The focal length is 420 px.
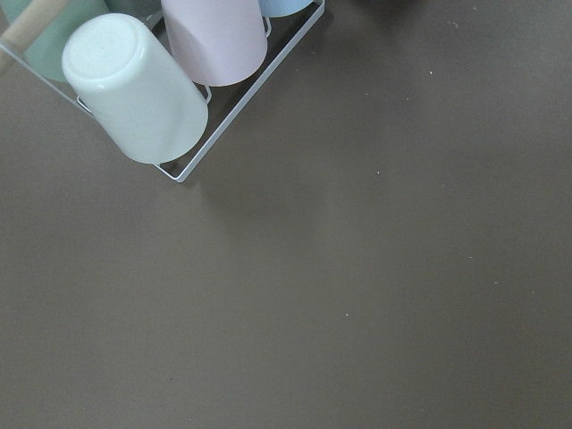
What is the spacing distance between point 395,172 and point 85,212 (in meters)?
0.297

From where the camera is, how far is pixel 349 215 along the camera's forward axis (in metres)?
0.384

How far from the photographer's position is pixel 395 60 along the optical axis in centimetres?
40.1

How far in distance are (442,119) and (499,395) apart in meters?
0.249

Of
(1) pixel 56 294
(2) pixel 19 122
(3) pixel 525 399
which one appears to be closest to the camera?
(3) pixel 525 399

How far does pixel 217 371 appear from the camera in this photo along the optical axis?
37.3 cm

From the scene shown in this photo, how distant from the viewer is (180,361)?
37.6cm

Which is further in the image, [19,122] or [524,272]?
[19,122]

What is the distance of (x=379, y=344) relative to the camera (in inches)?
14.39

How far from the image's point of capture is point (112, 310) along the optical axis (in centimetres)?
38.5

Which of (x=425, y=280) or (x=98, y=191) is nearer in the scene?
(x=425, y=280)

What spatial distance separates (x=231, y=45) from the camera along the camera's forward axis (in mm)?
289

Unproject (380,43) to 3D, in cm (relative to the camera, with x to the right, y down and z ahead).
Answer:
(9.1, -16.9, 40.4)

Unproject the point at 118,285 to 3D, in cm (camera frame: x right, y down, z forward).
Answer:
(-15.7, 6.4, 38.8)

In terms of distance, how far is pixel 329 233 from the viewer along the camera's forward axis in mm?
383

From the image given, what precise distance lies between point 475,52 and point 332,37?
0.137 metres

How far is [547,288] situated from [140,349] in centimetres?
36.6

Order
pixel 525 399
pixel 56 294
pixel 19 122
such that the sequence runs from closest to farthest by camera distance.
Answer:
1. pixel 525 399
2. pixel 56 294
3. pixel 19 122

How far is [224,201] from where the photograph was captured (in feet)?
1.288

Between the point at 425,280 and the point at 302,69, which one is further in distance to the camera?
the point at 302,69

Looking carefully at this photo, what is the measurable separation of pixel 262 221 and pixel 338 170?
0.281 feet

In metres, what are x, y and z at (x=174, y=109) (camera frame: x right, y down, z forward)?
(-0.075, -0.072, 0.279)

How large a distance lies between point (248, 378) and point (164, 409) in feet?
0.266
